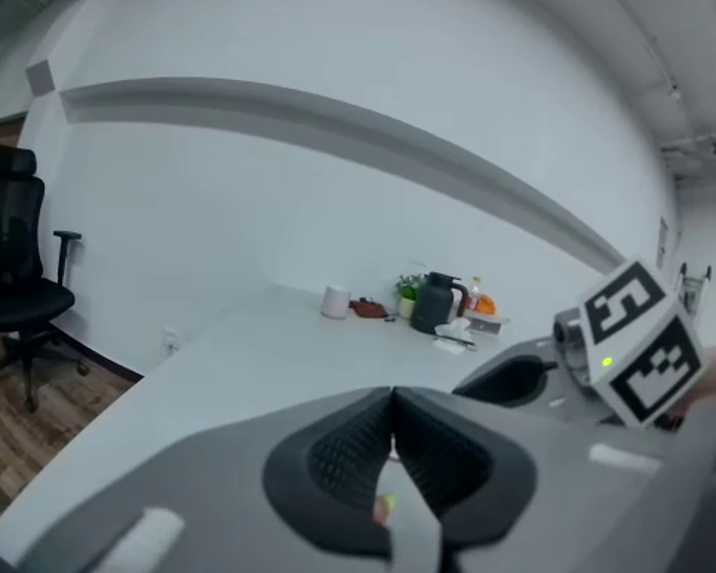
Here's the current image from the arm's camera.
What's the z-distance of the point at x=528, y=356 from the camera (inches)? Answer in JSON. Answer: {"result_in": 6.4}
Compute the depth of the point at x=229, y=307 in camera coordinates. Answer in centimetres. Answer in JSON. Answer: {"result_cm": 88.0}
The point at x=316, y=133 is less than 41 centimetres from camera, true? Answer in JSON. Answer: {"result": false}
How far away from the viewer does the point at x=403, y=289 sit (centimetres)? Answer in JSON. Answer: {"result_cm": 86.9}
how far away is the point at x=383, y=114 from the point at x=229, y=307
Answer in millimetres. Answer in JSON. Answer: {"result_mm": 948}
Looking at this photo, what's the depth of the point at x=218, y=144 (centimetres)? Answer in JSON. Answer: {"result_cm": 74.5}
